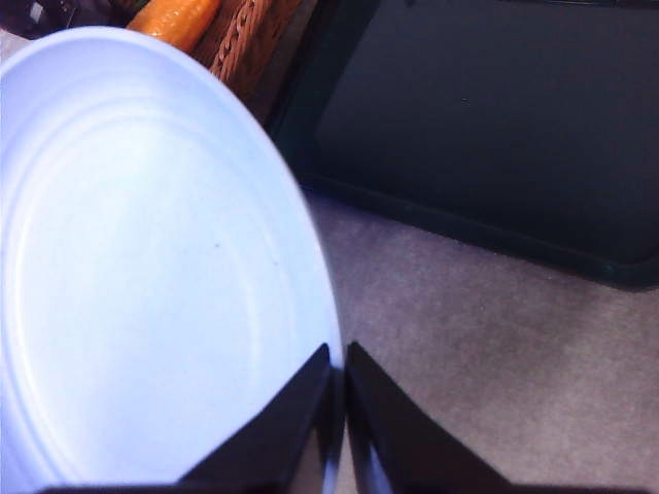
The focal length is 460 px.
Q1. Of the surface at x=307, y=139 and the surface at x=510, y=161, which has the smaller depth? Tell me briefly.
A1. The surface at x=510, y=161 is closest.

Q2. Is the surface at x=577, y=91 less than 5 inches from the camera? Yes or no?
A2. no

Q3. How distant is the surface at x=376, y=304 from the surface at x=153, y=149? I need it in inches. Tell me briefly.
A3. 6.6 inches

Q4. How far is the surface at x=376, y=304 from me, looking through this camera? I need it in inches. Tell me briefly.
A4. About 10.9 inches from the camera.

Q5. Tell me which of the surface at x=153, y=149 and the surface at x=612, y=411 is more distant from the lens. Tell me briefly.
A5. I think the surface at x=612, y=411.

